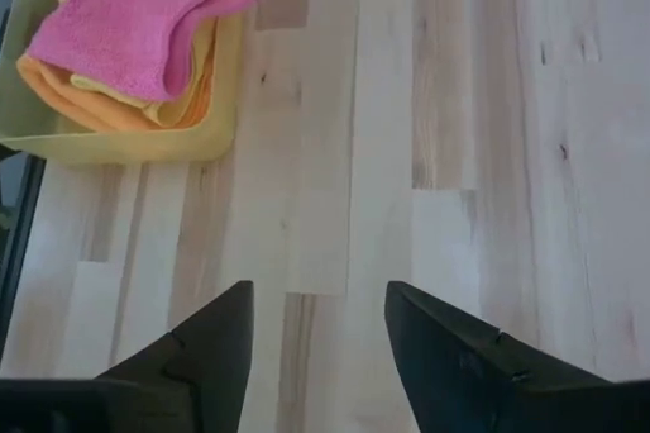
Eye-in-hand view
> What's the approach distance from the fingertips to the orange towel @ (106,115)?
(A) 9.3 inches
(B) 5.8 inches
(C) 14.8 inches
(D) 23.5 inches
(A)
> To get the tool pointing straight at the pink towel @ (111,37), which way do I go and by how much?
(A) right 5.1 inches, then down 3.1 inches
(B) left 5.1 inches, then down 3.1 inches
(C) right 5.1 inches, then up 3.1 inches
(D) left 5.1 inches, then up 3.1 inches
(D)
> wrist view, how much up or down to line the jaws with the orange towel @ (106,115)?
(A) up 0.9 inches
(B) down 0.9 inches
(A)
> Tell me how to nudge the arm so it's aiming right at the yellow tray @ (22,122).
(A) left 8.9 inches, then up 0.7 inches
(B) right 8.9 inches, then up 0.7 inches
(A)
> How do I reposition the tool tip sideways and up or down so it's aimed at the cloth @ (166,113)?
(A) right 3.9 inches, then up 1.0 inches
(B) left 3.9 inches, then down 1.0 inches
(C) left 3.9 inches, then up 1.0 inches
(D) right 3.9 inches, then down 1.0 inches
(C)
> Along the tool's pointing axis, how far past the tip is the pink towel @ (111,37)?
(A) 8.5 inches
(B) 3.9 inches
(A)
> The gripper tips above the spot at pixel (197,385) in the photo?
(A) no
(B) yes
(B)
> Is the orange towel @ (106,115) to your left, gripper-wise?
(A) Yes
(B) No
(A)
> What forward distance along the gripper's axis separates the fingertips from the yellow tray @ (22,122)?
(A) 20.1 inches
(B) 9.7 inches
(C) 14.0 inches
(B)
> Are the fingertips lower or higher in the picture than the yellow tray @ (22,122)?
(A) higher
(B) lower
(B)
